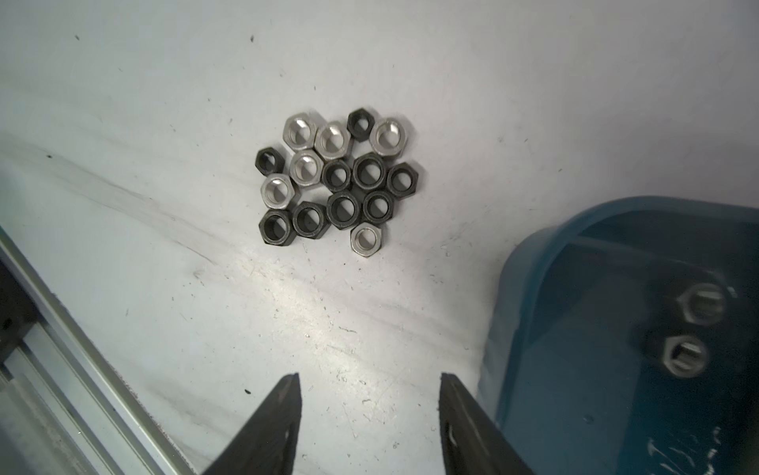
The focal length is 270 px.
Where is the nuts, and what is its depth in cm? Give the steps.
Location: (338, 181)
Edge pixels: (332, 162), (340, 190)
Apparent size = √((340 − 332)² + (190 − 162)²) = 29 px
Actual size ≈ 1.9 cm
Depth = focal length × actual size ÷ apparent size = 270 × 1.9 ÷ 29 = 17.7 cm
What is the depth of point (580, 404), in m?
0.17
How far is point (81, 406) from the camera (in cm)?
21.6
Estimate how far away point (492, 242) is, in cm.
17.6
